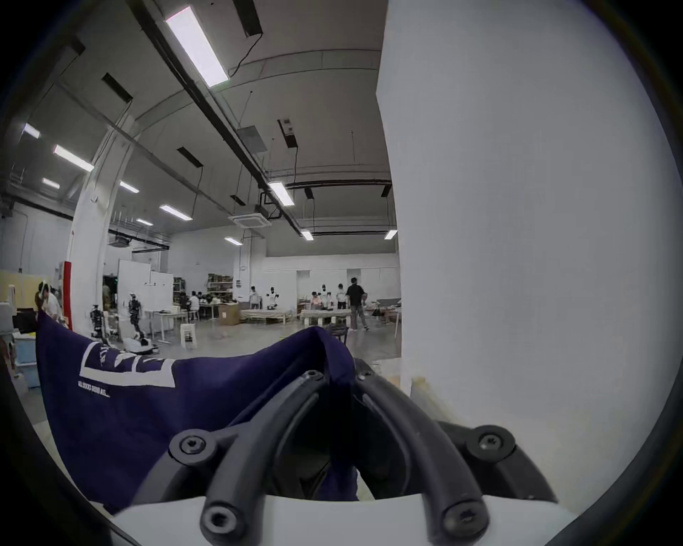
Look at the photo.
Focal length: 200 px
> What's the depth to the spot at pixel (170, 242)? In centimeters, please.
793.1
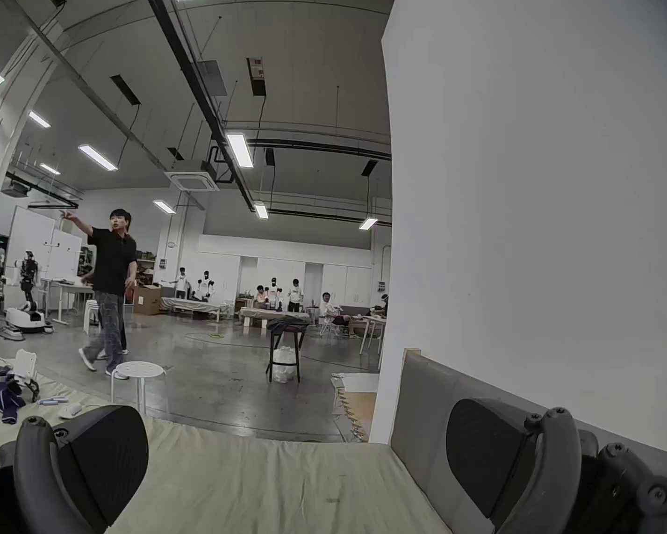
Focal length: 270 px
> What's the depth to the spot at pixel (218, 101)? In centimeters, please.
510.7
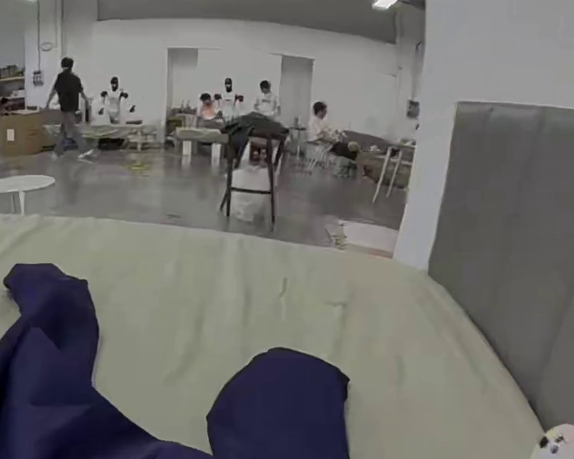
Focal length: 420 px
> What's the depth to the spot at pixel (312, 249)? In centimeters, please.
97.5
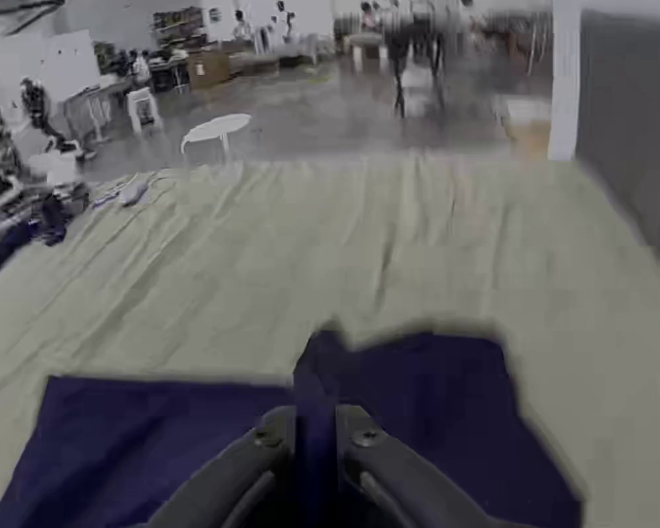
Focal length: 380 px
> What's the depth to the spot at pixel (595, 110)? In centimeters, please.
63.7
